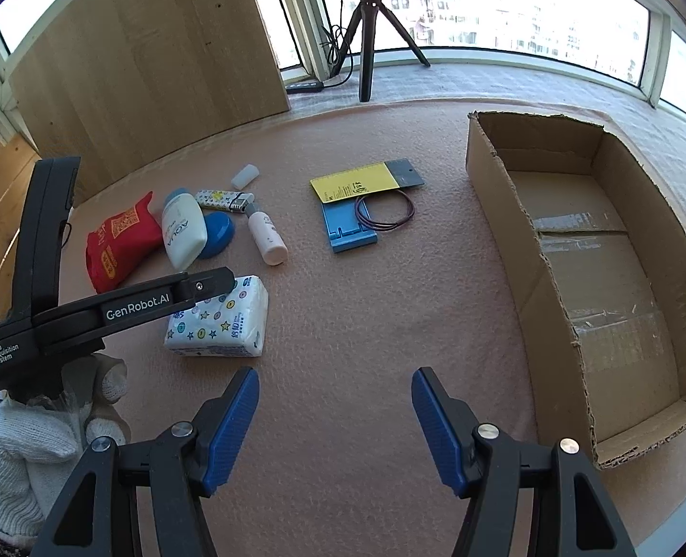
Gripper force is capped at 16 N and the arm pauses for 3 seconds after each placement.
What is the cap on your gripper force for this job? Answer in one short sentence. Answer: My gripper force is capped at 16 N.
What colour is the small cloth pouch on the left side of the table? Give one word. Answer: Red
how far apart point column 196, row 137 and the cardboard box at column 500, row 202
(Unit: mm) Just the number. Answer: 447
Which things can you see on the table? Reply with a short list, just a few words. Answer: Box, tissue pack, pouch, bottles, tube, cable.
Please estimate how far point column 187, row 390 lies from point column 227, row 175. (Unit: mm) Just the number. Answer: 246
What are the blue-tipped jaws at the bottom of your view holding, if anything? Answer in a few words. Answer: Nothing, they're open and empty.
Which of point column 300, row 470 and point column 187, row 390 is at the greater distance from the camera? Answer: point column 187, row 390
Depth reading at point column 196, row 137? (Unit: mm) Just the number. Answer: 400
